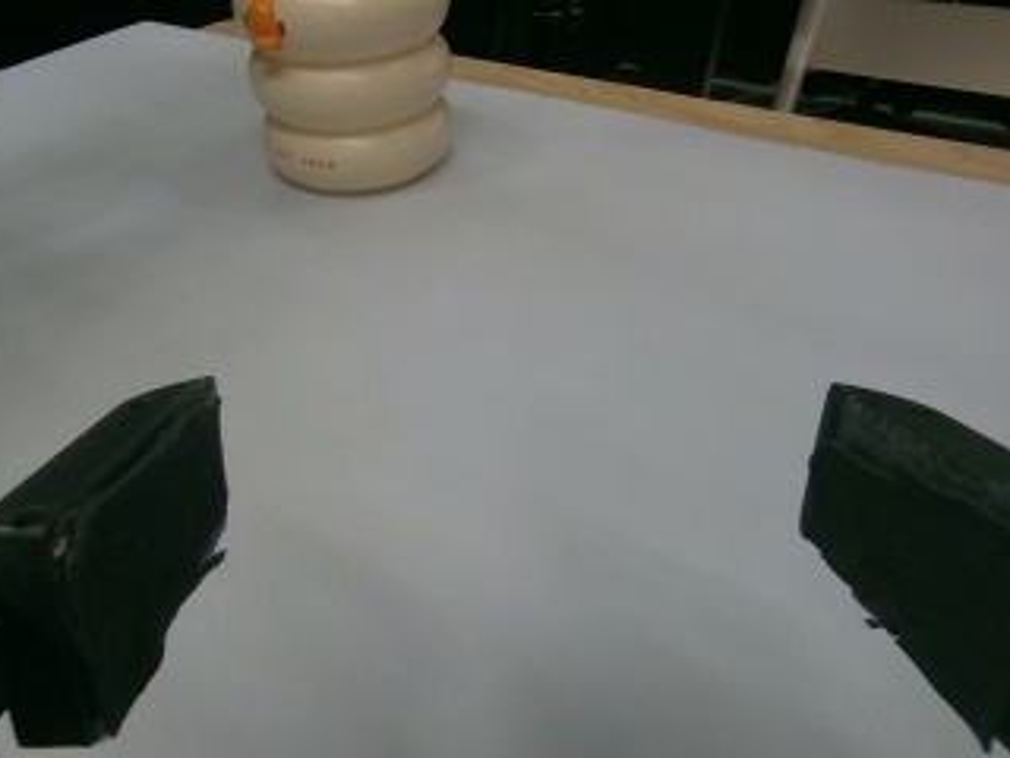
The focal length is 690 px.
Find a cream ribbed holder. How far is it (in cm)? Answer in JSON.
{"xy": [348, 61], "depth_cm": 30.6}
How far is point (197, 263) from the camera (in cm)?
30.9
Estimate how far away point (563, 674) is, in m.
0.167
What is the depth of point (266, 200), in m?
0.351
